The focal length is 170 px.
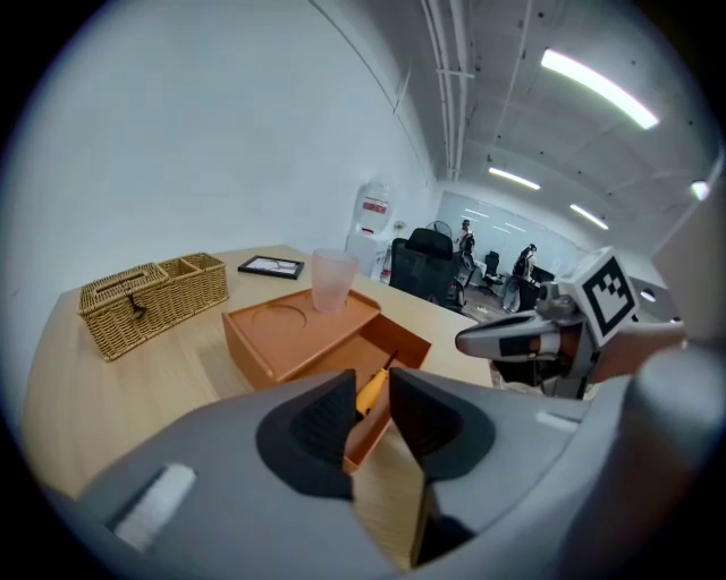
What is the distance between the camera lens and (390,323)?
328 millimetres

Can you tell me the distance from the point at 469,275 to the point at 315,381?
465.5cm

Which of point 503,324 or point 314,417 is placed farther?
point 503,324

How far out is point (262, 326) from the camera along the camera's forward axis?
0.21 metres

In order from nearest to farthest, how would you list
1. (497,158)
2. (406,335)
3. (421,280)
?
(406,335)
(421,280)
(497,158)

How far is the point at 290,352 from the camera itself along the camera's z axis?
7.57 inches

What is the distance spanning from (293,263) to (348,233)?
0.90m

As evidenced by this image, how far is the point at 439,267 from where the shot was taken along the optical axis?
1.14 meters

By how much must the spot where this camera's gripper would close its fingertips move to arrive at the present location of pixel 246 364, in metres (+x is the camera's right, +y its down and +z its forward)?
(-0.158, 0.043, 0.071)

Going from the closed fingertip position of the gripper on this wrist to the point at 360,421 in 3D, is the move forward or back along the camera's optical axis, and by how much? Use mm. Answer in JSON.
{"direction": "forward", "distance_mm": 77}

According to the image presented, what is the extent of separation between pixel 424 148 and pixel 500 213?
8.850 ft

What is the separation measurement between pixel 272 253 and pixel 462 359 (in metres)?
0.81

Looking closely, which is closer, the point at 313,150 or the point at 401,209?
the point at 313,150

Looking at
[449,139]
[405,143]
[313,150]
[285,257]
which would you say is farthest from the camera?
[449,139]

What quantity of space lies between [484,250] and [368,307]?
15.614ft

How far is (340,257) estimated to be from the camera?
288 millimetres

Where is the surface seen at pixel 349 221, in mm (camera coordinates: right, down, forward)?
(-133, -570, 1386)

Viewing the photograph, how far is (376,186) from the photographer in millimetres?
1275

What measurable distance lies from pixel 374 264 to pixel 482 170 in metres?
4.33

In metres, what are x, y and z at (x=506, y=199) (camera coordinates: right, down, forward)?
(3.538, -2.237, 3.288)

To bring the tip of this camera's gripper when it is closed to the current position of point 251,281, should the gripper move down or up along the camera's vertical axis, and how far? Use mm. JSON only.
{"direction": "up", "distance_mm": 74}

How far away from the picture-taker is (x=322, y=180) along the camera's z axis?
94.3cm

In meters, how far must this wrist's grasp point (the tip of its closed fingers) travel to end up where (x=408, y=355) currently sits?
0.23

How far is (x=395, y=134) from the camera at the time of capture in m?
1.43

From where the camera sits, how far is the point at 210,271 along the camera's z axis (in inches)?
11.22

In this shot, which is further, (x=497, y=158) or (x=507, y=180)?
(x=507, y=180)

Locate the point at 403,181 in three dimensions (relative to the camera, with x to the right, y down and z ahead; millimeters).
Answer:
(506, -1444, 2058)
